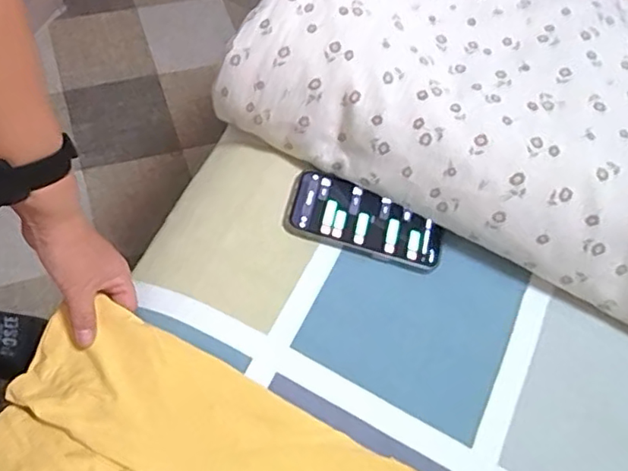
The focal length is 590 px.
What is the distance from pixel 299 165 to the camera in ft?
1.952

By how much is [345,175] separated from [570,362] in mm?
266

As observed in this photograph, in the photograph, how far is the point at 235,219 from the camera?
572 mm

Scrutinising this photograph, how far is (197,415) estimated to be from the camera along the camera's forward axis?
1.507ft

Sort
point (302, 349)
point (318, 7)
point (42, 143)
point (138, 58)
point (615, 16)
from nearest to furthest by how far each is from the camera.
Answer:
point (42, 143)
point (302, 349)
point (318, 7)
point (615, 16)
point (138, 58)

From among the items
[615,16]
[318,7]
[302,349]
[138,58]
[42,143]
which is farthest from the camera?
[138,58]

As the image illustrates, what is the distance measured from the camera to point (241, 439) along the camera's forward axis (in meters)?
0.457

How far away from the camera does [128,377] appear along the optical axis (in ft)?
1.514

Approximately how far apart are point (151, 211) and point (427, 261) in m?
0.729

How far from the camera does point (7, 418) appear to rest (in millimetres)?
448

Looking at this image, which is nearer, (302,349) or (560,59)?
(302,349)

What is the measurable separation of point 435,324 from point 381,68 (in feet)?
0.772

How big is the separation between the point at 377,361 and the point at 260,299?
11.3 cm

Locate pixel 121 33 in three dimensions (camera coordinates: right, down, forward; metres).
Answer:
(-0.452, -0.475, 1.320)

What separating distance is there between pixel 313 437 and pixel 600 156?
33.5cm

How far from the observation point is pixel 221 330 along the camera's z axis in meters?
0.502

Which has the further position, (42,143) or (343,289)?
(343,289)

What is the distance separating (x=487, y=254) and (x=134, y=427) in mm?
357

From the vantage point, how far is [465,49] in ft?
1.957

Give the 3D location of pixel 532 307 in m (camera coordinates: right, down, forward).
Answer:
(0.198, 0.067, 0.582)

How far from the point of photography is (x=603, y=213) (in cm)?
52.7

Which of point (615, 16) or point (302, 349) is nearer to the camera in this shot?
point (302, 349)

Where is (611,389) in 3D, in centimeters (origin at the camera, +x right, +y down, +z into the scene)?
(25.8, 13.7, 56.7)
